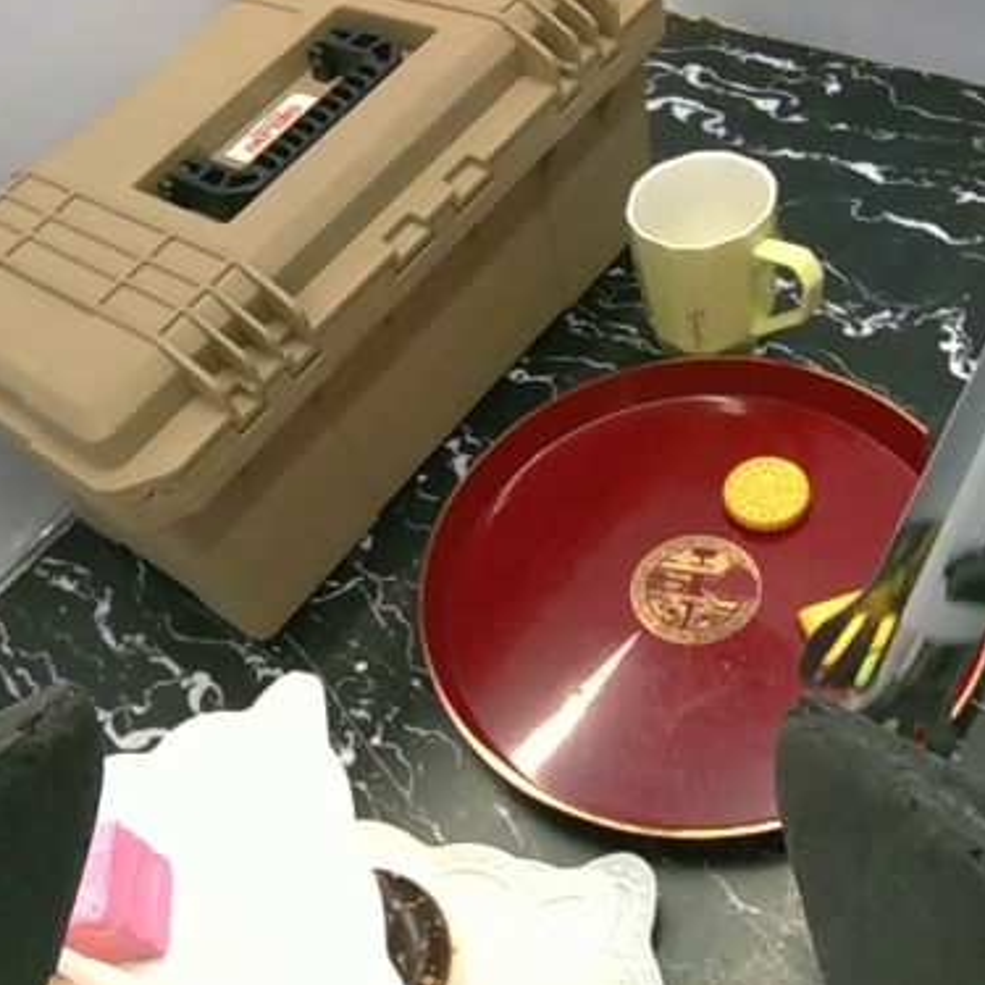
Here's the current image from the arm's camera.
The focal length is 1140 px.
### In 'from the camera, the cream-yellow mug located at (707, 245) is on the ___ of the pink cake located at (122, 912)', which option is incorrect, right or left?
left

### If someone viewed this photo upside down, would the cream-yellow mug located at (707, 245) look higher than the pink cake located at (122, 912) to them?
no

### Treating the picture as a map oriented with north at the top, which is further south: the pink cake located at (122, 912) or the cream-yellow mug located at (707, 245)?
the pink cake

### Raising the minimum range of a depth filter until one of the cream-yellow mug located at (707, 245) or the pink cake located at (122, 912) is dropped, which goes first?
the pink cake

